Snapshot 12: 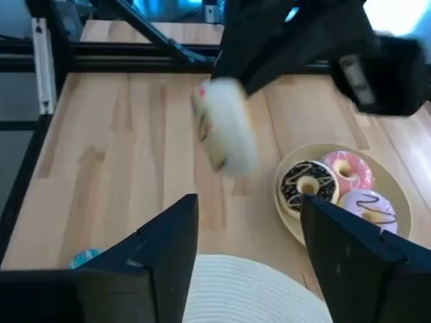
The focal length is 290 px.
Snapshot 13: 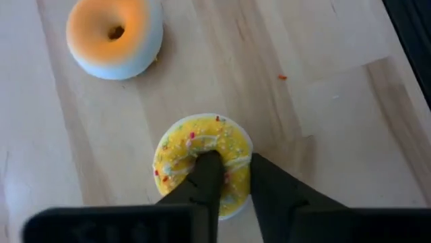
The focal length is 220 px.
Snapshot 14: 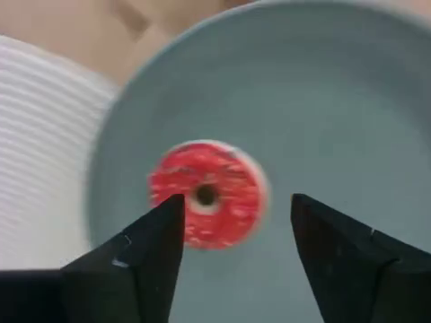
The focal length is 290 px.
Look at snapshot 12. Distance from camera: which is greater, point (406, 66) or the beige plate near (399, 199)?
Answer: the beige plate near (399, 199)
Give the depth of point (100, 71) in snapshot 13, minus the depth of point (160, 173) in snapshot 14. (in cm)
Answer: -2.0cm
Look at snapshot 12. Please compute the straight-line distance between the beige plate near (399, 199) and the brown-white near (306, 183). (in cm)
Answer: approximately 14.4cm
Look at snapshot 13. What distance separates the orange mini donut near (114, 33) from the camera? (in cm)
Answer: approximately 11.3cm
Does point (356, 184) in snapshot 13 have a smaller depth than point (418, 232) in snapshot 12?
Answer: yes
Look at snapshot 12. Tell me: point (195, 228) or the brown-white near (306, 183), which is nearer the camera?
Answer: point (195, 228)
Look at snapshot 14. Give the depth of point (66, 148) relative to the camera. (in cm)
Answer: approximately 15.0cm
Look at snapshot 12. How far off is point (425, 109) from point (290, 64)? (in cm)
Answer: approximately 58.5cm
